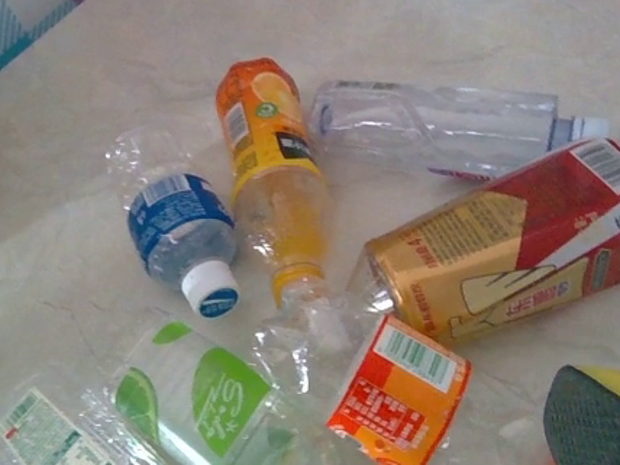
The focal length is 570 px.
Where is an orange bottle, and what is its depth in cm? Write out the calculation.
Position in the image: (265, 147)
Endpoints: (235, 189), (318, 169)
Size in the image = sqrt((318 - 235)**2 + (189 - 169)**2) = 85 px
Actual size ~ 5.4 cm
Distance = focal length * actual size / size in the image = 570 * 5.4 / 85 = 36.2 cm
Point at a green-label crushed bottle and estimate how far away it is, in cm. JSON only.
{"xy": [212, 403], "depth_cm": 26.6}
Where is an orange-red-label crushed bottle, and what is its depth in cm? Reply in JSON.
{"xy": [396, 399], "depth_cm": 22.9}
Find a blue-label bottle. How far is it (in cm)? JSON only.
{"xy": [177, 219], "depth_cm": 34.7}
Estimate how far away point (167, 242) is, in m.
0.344
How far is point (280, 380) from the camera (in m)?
0.241
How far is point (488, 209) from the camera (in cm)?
28.3
